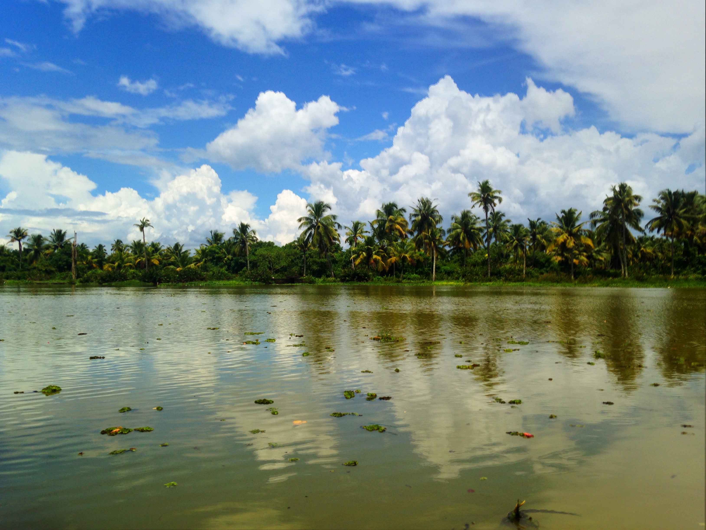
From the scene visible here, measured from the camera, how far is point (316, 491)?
463 centimetres

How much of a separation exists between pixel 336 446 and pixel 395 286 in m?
63.4

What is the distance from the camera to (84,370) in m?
10.6

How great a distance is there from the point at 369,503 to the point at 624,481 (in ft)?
8.66

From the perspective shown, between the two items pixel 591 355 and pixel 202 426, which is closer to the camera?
pixel 202 426

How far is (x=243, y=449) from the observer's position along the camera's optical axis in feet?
19.0

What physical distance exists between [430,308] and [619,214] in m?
55.5

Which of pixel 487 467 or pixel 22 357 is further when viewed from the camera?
pixel 22 357

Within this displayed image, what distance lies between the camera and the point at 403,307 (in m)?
29.1

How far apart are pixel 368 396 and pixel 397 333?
8.74 meters

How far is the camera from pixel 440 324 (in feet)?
64.1

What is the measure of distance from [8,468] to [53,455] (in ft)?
1.56

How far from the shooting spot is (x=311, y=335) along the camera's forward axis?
16.4m

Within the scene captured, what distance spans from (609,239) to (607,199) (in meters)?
6.16

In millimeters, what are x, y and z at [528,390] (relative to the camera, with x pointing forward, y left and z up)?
(8461, -3237, -2315)

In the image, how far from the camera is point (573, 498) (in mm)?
4406

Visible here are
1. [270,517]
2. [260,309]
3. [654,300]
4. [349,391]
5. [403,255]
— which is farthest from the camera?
[403,255]

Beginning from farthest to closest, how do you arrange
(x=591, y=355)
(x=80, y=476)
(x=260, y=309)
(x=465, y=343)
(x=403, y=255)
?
1. (x=403, y=255)
2. (x=260, y=309)
3. (x=465, y=343)
4. (x=591, y=355)
5. (x=80, y=476)

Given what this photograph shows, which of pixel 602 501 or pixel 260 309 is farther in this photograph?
pixel 260 309

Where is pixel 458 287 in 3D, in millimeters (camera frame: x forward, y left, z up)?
(63188, -14571, -3117)

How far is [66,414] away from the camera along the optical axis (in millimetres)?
7262

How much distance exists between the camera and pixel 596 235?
71062 mm

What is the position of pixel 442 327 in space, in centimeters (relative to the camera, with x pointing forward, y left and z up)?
(1848, -360, -252)
